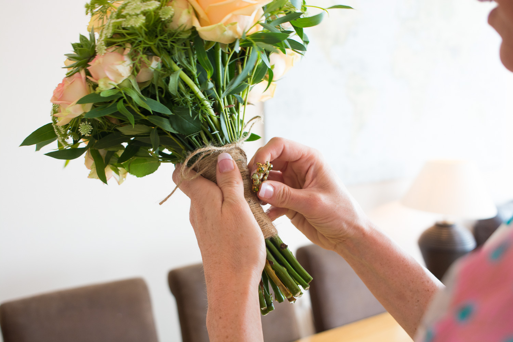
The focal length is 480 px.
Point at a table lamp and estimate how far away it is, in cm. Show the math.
Pixel: (453, 206)
Edge pixels: (441, 279), (455, 160)
Size in the image = √((455 − 441)² + (279 − 160)²) = 120 px
True size ≈ 44.6 cm
Distance from the camera = focal length × true size / size in the image = 480 × 44.6 / 120 = 178.4 cm
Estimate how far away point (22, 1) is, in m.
1.183
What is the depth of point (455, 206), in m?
1.750
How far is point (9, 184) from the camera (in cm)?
122.5
